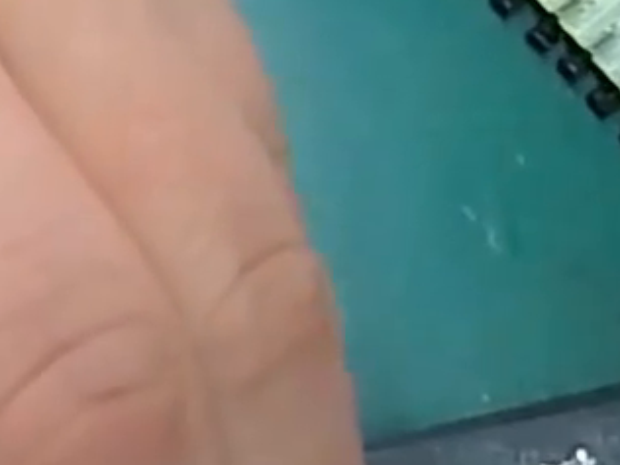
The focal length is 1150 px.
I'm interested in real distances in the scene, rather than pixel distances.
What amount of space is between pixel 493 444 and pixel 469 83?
0.061 meters

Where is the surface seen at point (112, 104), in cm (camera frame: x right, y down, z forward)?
(-1.3, -0.8, 7.5)

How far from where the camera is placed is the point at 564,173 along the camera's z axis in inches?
7.70

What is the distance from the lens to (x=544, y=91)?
0.198 metres

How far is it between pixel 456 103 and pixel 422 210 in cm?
2.0

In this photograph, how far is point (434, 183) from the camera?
0.635ft

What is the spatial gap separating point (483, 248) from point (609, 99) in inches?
1.31

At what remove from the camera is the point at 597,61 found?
0.194m

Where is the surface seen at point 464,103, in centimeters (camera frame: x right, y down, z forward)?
(2.6, -2.2, 19.7)

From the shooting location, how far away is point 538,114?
7.77 inches

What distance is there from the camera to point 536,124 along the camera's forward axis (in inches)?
7.75

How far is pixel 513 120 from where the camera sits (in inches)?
7.74

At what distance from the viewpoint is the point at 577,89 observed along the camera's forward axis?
0.647 ft

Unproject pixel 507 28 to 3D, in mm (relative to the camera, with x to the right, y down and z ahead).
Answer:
(34, -35, 199)

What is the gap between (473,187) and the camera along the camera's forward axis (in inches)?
7.62
